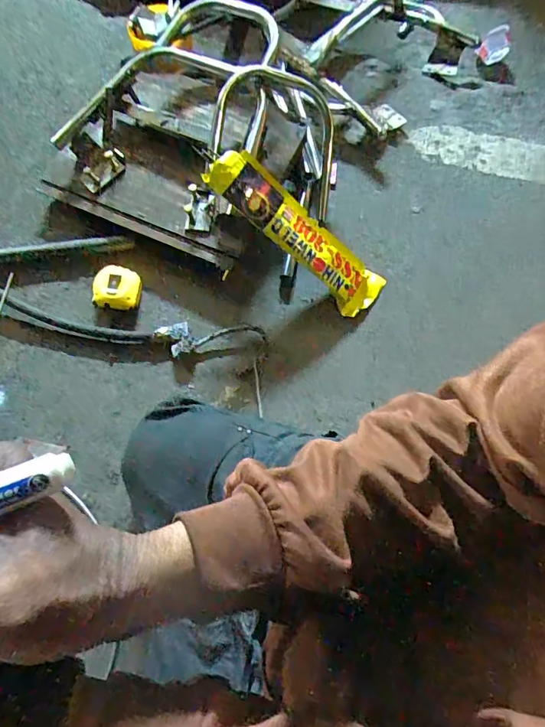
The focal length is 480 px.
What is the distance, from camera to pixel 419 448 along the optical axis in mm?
258

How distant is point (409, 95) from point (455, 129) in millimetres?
116

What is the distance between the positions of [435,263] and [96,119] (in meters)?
0.621

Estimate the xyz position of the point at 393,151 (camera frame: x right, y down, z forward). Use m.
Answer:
(0.222, -0.391, 0.876)

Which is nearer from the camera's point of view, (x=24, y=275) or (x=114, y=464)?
(x=114, y=464)

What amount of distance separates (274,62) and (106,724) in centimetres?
87.1

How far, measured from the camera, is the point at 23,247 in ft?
2.568

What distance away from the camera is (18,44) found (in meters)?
0.939

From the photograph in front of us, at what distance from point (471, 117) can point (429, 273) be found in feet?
1.145

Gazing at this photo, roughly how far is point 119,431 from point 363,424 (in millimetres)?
511

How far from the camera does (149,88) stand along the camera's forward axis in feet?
2.672

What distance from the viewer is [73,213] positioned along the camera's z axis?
2.594 ft

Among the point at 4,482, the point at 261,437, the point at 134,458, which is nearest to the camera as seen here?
the point at 4,482

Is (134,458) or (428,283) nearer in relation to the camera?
(134,458)

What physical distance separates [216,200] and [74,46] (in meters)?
0.525

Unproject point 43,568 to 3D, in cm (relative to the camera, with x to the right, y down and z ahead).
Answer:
(-8.2, 7.3, 16.9)

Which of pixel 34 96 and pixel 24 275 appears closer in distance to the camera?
pixel 24 275

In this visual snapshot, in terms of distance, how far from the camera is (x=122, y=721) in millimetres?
202

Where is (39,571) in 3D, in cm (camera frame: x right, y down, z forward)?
(-8.2, 7.3, 16.7)

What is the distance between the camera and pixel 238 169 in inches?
26.08

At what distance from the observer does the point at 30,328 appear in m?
0.751

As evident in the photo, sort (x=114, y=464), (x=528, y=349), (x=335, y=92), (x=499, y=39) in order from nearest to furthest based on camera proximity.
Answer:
1. (x=528, y=349)
2. (x=114, y=464)
3. (x=335, y=92)
4. (x=499, y=39)

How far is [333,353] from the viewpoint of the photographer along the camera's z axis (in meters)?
0.752
